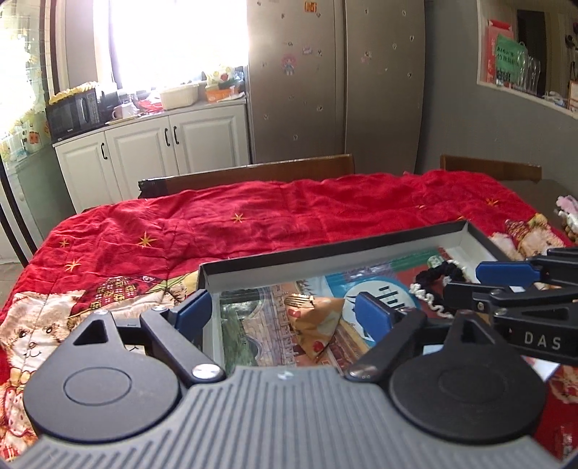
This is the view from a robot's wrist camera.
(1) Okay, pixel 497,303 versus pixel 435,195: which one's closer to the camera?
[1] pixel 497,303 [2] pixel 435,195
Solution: [1]
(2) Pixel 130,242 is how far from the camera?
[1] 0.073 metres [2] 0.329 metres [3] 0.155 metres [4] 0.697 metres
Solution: [2]
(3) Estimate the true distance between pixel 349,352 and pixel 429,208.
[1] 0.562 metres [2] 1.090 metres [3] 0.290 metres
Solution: [3]
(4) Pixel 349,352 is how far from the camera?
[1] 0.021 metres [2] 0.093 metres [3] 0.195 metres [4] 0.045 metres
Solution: [3]
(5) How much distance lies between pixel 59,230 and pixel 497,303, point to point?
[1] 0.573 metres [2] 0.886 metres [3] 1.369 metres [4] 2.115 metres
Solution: [1]
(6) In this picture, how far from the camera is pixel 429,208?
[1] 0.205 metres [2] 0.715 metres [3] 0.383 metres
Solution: [3]
